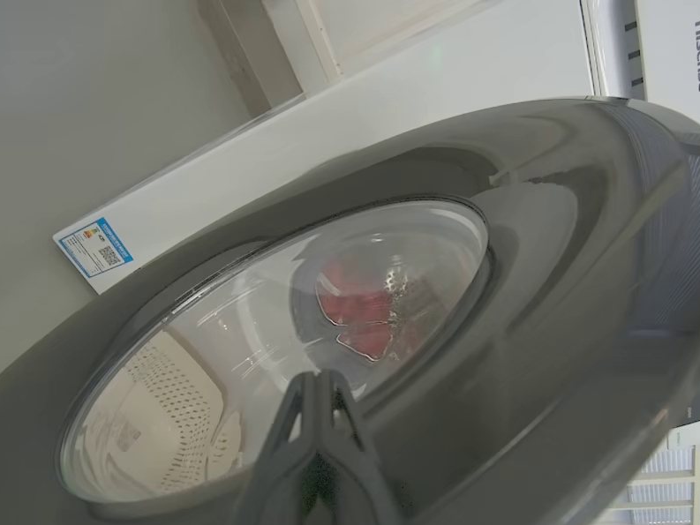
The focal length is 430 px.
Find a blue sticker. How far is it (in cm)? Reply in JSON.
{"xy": [94, 249], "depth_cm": 58.8}
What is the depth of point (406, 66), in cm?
35.9
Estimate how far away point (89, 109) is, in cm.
71.4
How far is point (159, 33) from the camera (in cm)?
91.2
